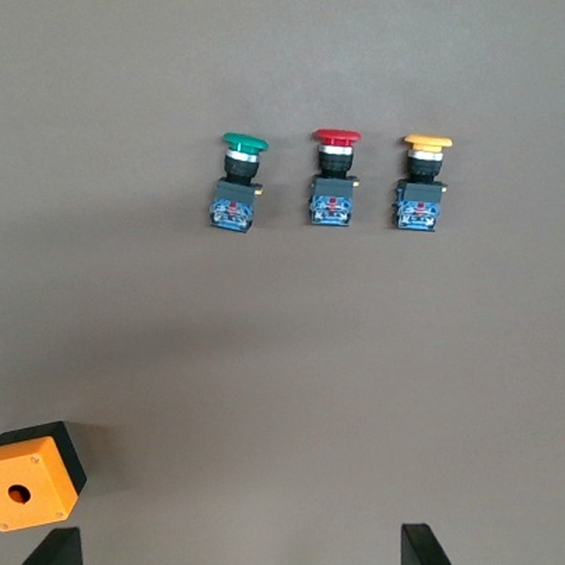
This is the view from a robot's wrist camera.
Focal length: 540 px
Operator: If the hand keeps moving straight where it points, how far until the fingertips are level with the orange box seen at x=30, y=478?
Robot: roughly 0.337 m
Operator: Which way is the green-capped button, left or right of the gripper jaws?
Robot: left
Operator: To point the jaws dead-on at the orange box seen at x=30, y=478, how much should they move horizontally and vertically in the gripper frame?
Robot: left: 0.220 m and down: 0.113 m
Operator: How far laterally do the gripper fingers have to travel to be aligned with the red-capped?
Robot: right: 0.058 m
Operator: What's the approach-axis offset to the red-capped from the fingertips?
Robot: roughly 0.296 m
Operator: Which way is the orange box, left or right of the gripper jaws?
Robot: left
